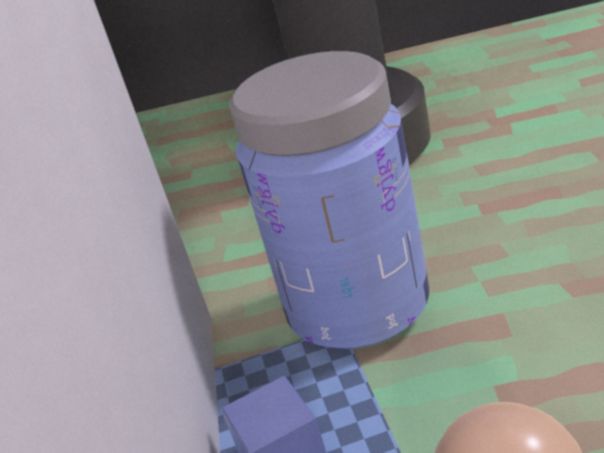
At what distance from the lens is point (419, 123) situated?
0.411 m

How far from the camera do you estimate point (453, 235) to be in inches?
14.03

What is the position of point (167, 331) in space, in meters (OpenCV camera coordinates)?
(-0.042, 0.033, 0.241)

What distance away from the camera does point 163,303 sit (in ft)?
0.810

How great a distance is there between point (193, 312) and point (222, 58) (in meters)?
0.348

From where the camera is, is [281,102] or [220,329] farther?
[220,329]

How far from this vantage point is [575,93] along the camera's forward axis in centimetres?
44.5

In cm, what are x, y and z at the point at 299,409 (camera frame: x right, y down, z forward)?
(-0.1, 5.9, 25.1)

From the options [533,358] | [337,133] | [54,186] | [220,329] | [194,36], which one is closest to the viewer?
[54,186]

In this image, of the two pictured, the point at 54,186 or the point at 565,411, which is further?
the point at 565,411

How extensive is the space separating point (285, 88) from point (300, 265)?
6.3 cm

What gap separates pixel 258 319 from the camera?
0.337 m

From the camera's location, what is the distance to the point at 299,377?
0.979ft

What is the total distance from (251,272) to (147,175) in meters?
0.102

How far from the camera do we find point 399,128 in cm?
27.1

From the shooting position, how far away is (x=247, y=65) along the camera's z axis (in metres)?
0.610
